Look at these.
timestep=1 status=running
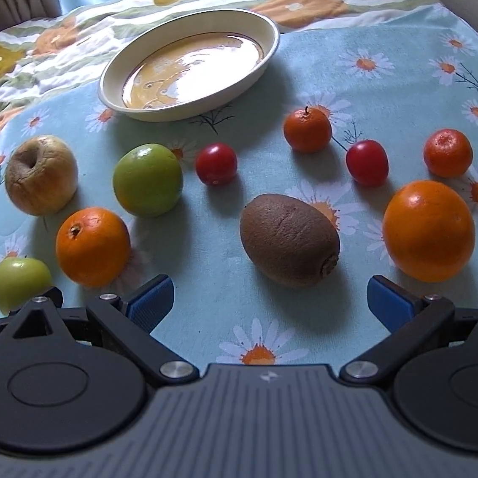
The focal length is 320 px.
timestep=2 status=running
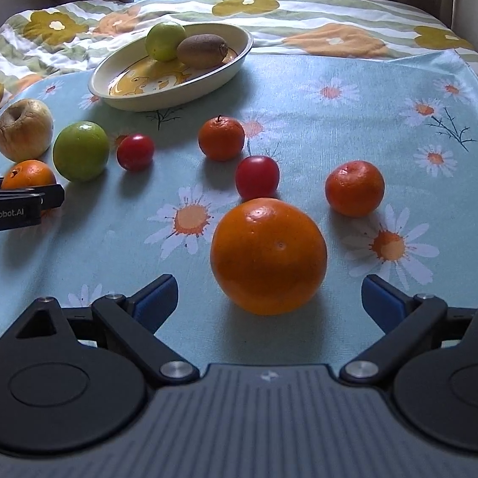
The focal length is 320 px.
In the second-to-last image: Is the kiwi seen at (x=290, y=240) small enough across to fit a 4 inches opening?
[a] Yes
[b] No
[a]
